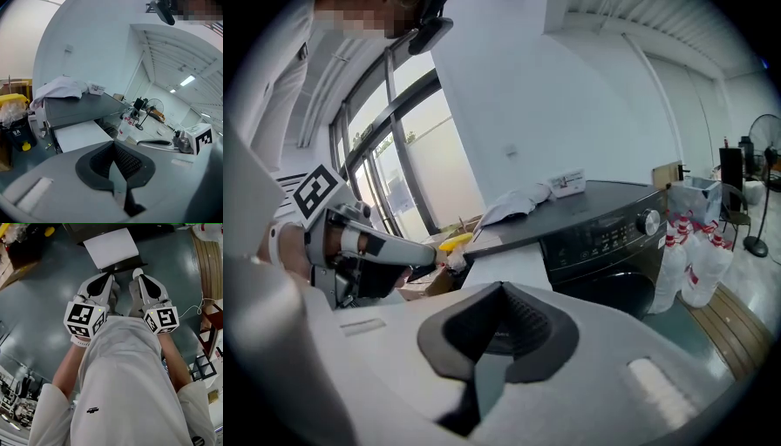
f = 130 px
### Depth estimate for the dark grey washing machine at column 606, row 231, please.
0.24 meters.

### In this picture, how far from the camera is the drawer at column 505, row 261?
0.29 meters.

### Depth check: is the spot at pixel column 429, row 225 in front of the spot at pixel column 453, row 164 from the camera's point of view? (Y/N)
N.

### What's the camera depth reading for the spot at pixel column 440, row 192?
1.56 meters.

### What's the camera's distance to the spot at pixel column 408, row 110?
1.26 meters.

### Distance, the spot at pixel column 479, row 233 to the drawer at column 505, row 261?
0.19 meters.

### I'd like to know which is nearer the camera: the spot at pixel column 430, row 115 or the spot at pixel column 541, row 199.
The spot at pixel column 541, row 199.

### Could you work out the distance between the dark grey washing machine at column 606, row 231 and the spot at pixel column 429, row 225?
1.89 meters.

